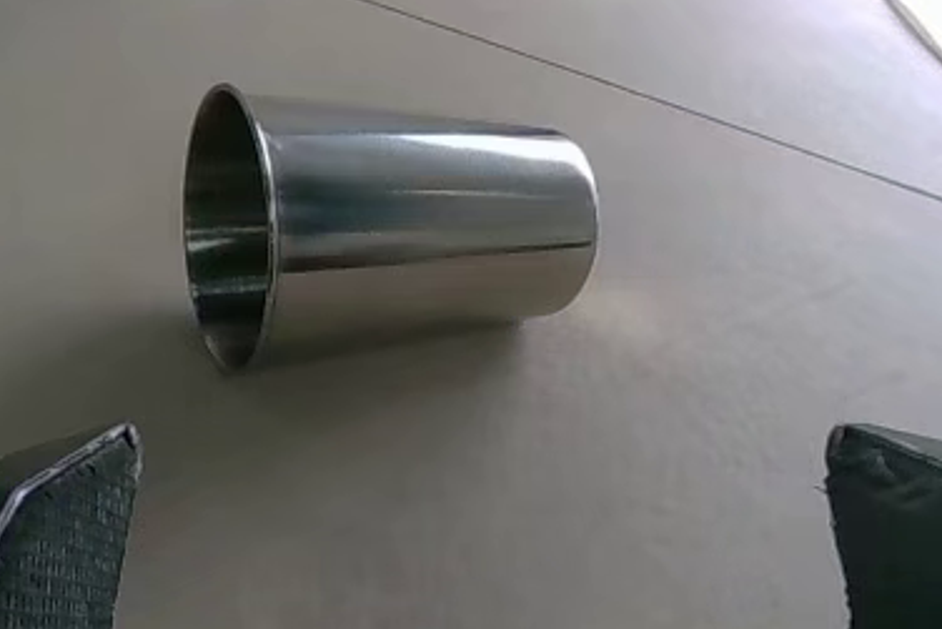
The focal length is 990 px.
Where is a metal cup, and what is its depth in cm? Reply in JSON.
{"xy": [344, 224], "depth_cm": 18.5}
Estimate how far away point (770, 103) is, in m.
0.342
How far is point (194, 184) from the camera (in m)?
0.215
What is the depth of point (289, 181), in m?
0.179
